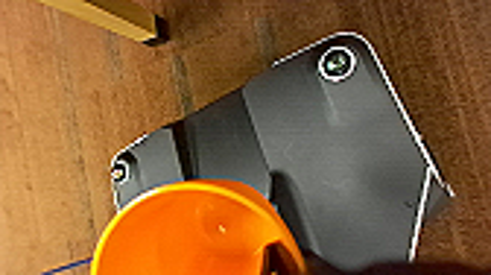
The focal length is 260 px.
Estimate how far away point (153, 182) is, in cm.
60.1
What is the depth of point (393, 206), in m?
0.382
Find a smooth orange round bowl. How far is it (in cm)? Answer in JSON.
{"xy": [200, 226], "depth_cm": 16.8}
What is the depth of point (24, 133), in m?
1.304
